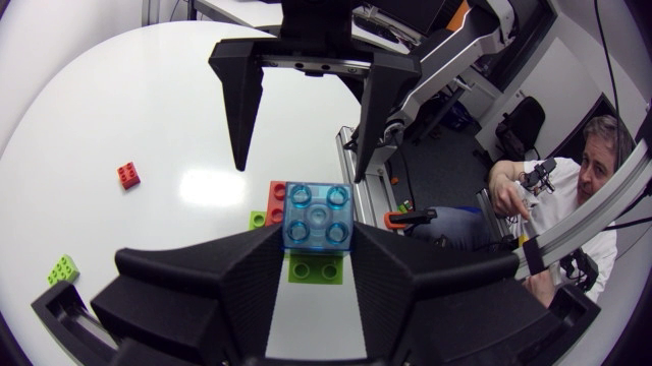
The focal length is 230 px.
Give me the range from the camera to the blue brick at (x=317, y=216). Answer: 9.8 centimeters
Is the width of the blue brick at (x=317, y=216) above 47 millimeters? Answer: no
